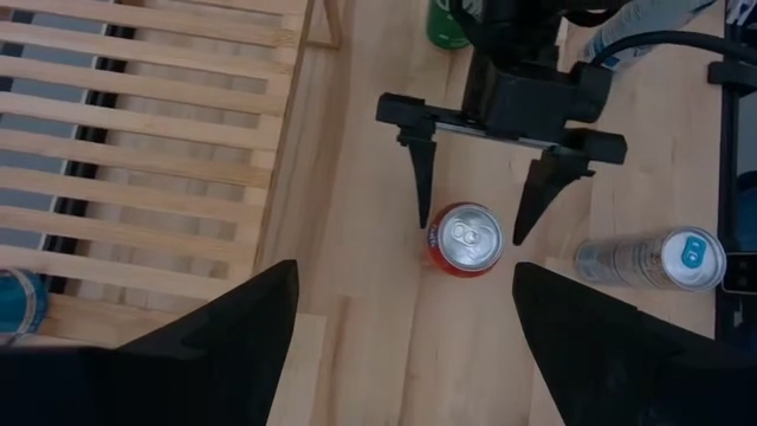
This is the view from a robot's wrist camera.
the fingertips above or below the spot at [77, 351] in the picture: Above
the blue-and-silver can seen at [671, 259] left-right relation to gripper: Right
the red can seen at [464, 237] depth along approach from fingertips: 19 centimeters
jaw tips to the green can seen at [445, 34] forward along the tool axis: 38 centimeters
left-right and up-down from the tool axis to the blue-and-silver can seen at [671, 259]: Right 22 centimeters; down 8 centimeters
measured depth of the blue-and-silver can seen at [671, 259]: 30 centimeters
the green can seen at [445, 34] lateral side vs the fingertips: Right
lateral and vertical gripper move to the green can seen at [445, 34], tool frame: Right 6 centimeters; up 10 centimeters
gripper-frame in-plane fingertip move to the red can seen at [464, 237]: Right 6 centimeters; down 7 centimeters
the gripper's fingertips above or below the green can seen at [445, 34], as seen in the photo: Below
